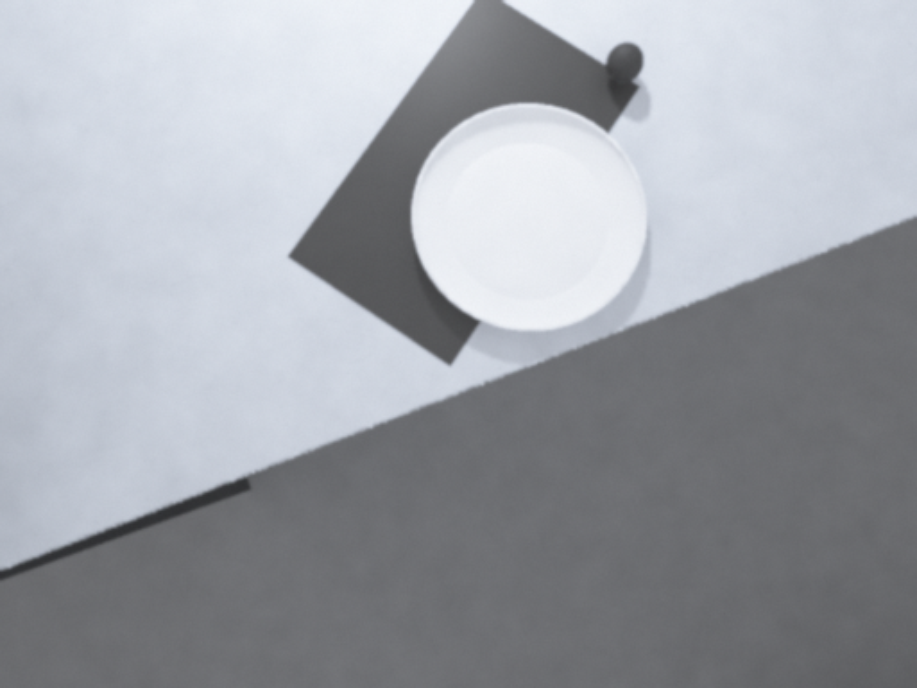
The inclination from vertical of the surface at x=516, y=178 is 90 deg.
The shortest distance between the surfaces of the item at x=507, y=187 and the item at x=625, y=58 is 0.061 m.
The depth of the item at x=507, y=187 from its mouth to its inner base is 0.018 m.
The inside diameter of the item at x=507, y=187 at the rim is 0.256 m.
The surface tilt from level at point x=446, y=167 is 21 deg.
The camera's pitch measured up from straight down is 7 deg.
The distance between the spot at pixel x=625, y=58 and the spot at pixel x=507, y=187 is 0.191 m.
